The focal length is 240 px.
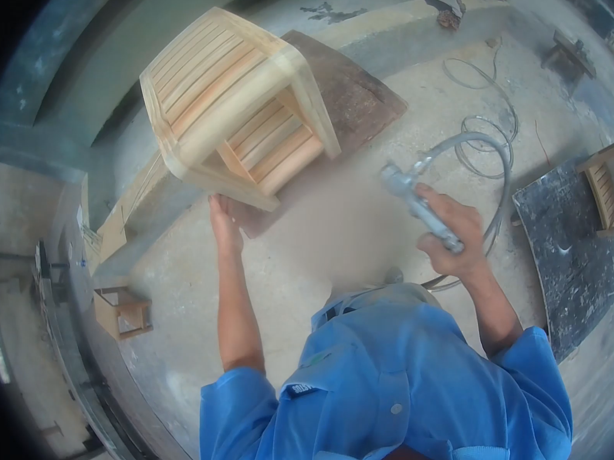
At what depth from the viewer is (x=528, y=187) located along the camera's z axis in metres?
0.848

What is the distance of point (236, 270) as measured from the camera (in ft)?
1.403

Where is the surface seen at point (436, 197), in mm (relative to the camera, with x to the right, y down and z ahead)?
(131, -33, 215)

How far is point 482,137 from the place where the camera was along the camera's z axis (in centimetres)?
21.2

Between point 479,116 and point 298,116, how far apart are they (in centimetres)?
139.7

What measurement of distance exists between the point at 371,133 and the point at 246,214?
0.508m

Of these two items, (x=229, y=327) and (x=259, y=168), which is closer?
(x=229, y=327)

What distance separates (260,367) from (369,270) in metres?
1.137

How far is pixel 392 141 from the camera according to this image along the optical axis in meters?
1.323

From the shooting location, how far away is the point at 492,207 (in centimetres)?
110.9

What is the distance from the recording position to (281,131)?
2.156 feet

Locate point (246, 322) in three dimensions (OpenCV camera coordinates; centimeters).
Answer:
(-10.8, 15.8, 37.8)

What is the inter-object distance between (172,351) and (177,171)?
2.187m

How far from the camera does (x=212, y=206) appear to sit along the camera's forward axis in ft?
1.496

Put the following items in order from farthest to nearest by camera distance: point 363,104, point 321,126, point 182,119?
1. point 363,104
2. point 321,126
3. point 182,119

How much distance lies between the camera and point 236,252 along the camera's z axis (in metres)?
0.442

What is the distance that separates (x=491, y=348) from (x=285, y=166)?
64.3 cm

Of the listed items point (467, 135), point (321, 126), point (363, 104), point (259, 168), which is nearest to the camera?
point (467, 135)

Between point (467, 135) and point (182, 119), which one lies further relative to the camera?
point (182, 119)

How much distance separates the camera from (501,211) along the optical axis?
298 millimetres

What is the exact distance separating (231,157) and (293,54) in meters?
0.429

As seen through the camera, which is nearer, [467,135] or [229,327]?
[467,135]

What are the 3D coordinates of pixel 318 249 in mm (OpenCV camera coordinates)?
(69, 116, 1408)
